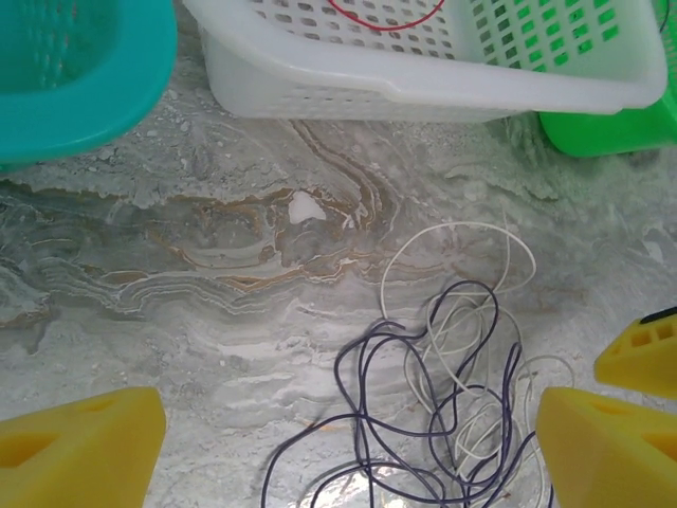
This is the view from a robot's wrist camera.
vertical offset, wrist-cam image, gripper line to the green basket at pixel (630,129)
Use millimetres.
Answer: Jog 29 mm up.
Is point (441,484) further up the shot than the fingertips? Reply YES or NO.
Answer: NO.
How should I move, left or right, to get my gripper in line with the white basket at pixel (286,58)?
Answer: Hmm, left.
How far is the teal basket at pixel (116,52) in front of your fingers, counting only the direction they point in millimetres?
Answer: Roughly 32 mm ahead of the tips.
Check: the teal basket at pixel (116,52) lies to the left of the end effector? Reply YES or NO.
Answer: YES.
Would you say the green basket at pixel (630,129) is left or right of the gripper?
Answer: Going by the photo, right.
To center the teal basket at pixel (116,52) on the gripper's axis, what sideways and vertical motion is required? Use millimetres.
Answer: Move 52 mm left and 73 mm up.
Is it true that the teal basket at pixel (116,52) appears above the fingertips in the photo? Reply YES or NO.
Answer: YES.
